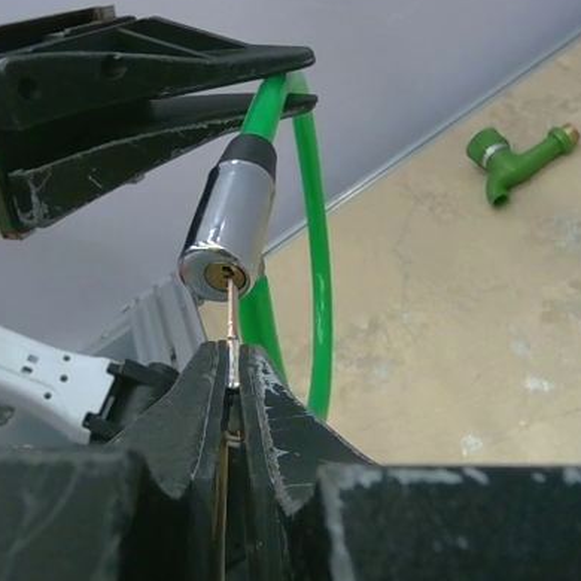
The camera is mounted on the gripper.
Input: With the gripper opened to 4 cm, will the cylinder at 221,255 fit between the fingers?
Output: Yes
Input: Distance of the green pipe fitting at 510,166 from the lens, in centimeters? Round it.
Output: 63
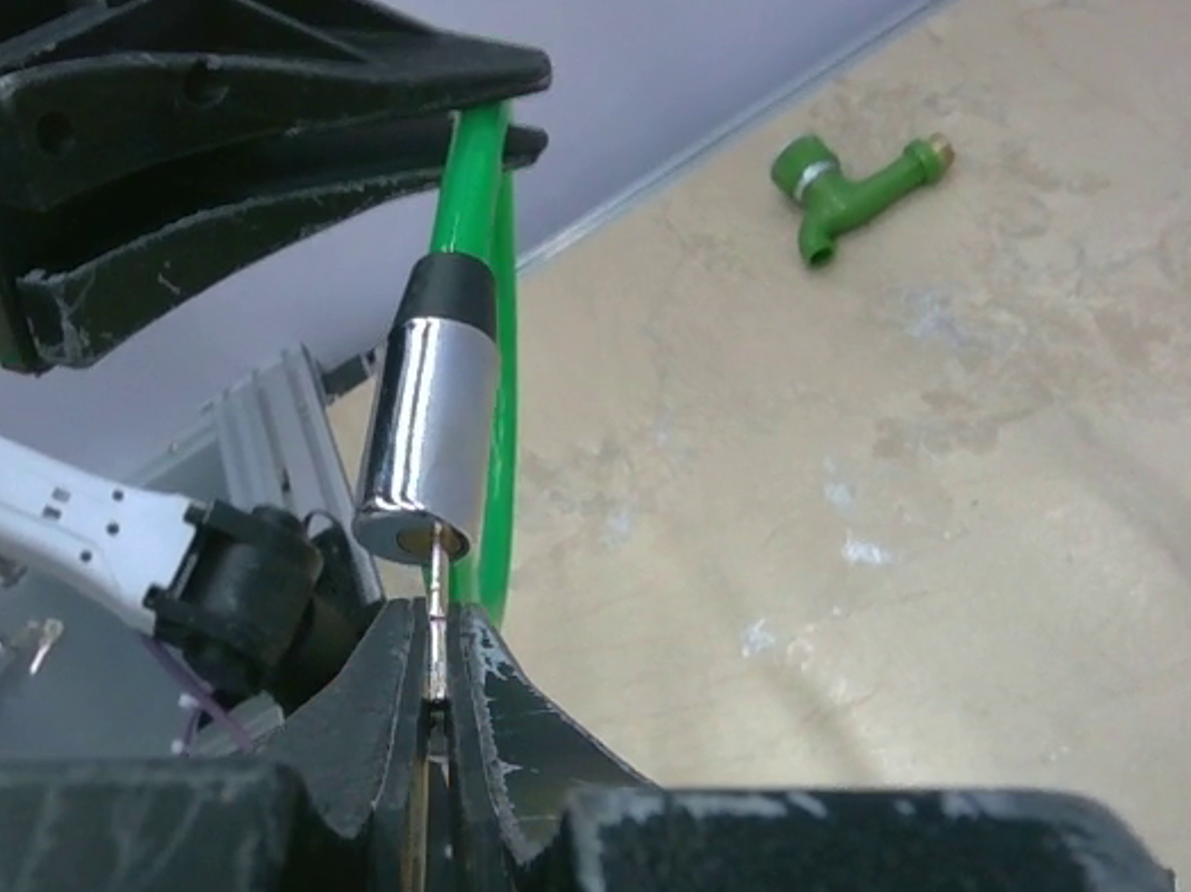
Input: Distance of the green pipe fitting at 841,203 from the lens, in centimeters? Round it.
Output: 59
